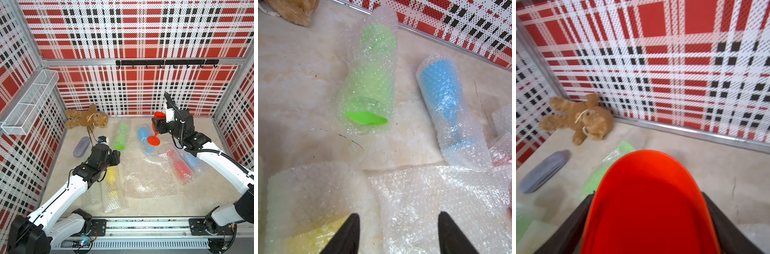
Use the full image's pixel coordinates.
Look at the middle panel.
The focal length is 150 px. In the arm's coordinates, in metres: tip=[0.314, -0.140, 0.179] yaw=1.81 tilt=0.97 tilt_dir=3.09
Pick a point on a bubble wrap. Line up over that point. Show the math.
Bubble wrap: pixel (437, 199)
Going straight down, the gripper lands at: (357, 214)
Gap right in the picture ≈ 0.147 m
Gap up in the picture ≈ 0.024 m
Picture right, in the arm's axes = (cos(yaw), sin(yaw)) = (cos(1.81), sin(1.81)) = (-0.237, 0.972)
Picture up, in the arm's axes = (-sin(yaw), cos(yaw)) = (-0.972, -0.237)
Move = gap right * picture right + gap up * picture up = 0.147 * (-0.237, 0.972) + 0.024 * (-0.972, -0.237) = (-0.058, 0.137) m
Target = tip + move = (0.314, -0.140) + (-0.058, 0.137) = (0.256, -0.003) m
Distance to move = sqrt((-0.058)^2 + 0.137^2) = 0.149 m
Lined up before moving (within 0.02 m)? 0.149 >= 0.02, so no
